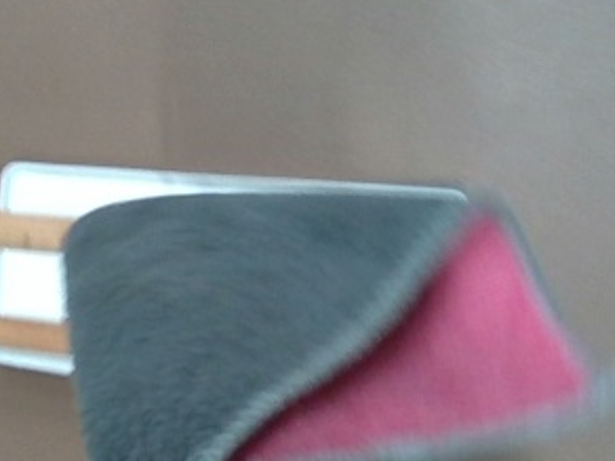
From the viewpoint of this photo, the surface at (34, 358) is 410 millimeters away.
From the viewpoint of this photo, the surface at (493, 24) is 383 millimeters away.
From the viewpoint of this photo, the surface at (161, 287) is 157 millimeters away.
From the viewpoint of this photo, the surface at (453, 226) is 244 millimeters away.
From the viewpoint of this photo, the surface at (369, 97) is 392 millimeters away.
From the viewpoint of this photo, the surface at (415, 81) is 389 millimeters away.
